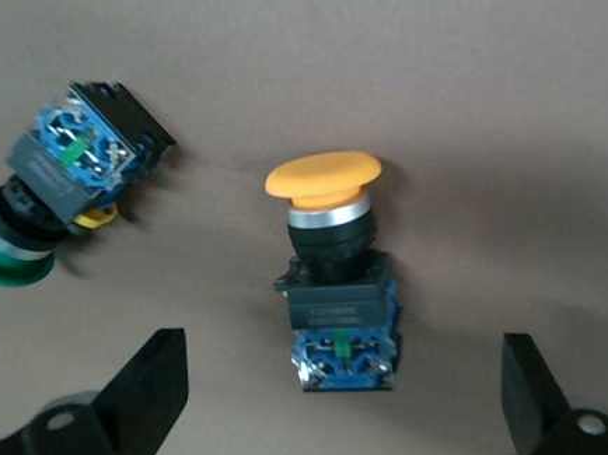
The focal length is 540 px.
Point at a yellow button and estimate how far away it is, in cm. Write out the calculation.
Pixel: (329, 179)
Edges: (267, 189), (380, 173)
Apparent size = √((380 − 267)² + (189 − 173)²) = 114 px
Physical size ≈ 3.7 cm
Depth = focal length × physical size / apparent size = 540 × 3.7 / 114 = 17.5 cm
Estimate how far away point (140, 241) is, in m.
0.215
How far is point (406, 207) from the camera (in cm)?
20.0
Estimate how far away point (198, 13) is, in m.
0.197
